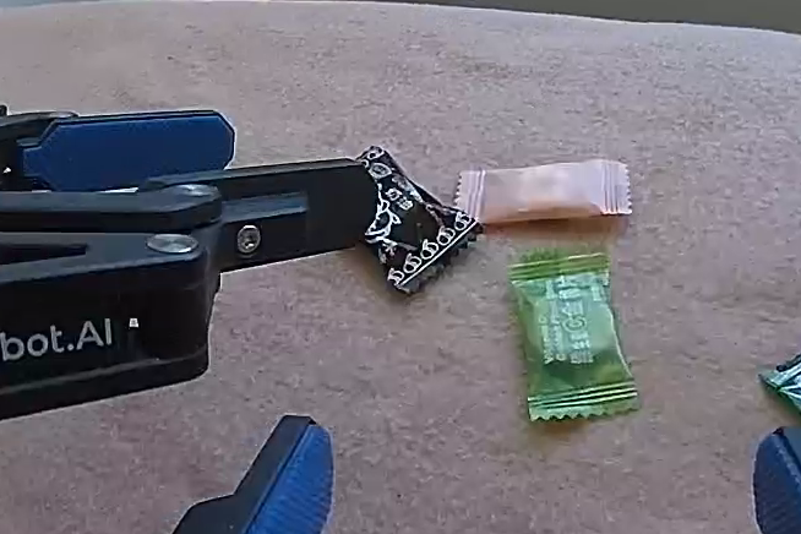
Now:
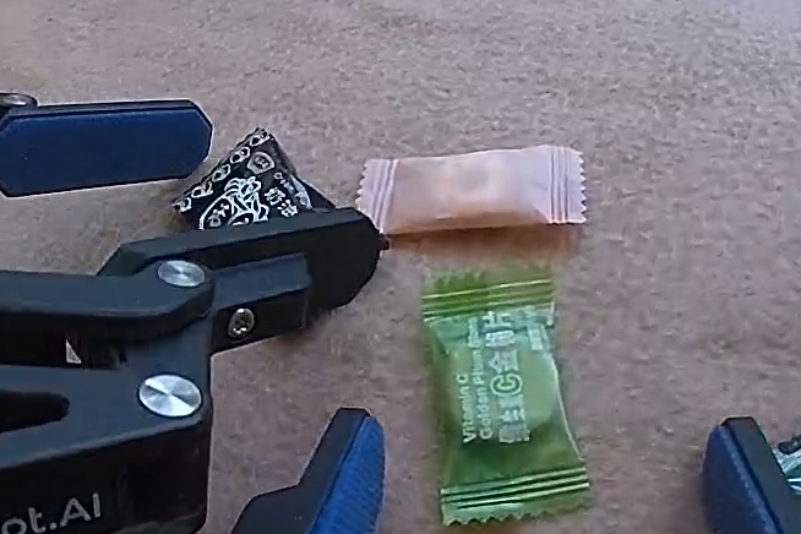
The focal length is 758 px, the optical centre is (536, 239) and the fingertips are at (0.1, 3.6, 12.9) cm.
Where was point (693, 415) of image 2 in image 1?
[712, 345]
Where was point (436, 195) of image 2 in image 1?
[517, 195]
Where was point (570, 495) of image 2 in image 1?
[623, 401]
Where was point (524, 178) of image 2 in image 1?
[584, 183]
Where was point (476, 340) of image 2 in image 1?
[551, 295]
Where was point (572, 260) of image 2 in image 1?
[620, 241]
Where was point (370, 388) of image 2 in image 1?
[468, 333]
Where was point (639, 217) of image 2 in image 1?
[670, 211]
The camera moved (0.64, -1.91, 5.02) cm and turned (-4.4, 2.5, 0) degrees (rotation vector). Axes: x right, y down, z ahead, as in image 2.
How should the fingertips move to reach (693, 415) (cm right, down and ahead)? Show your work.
In image 1: (712, 345)
Lens distortion: small
With the camera's turn undone = (712, 345) rotated by (4.4, -2.5, 0) degrees = (676, 285)
Disparity in y = 285 − 415 = -130 px
Pixels from centre = 285 − 239 = 46 px
Depth = (focal length × move down − pixels from centre × move ahead) ÷ disparity = (758 × (-1.91) − 46 × 5.02) ÷ (-130) = (-1447.78 − 230.92) ÷ (-130) = -1678.7 ÷ (-130) = 12.9 cm
Right of the camera ≈ 2.8 cm
Down from the camera ≈ 3.1 cm
From the fingertips = (right, down, depth) − fingertips = (2.8, 3.1, 12.9) − (0.1, 3.6, 12.9) = (2.7, -0.5, 0.0) cm
Between the fingers? maybe
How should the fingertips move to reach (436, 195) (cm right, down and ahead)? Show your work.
In image 1: (517, 195)
Lens distortion: small
With the camera's turn undone = (517, 195) rotated by (4.4, -2.5, 0) degrees = (484, 136)
Disparity in y = 136 − 195 = -59 px
Pixels from centre = 136 − 239 = -103 px
Depth = (focal length × move down − pixels from centre × move ahead) ÷ disparity = (758 × (-1.91) − (-103) × 5.02) ÷ (-59) = (-1447.78 − (-517.06)) ÷ (-59) = -930.72 ÷ (-59) = 15.8 cm
Right of the camera = (x − centre x) × depth ÷ focal length = (436 − 536) × 15.8 ÷ 758 = -2.1 cm
Down from the camera = (y − centre y) × depth ÷ focal length = (195 − 239) × 15.8 ÷ 758 = -0.9 cm
From the fingertips = (right, down, depth) − fingertips = (-2.1, -0.9, 15.8) − (0.1, 3.6, 12.9) = (-2.2, -4.5, 2.9) cm
Between the fingers? no
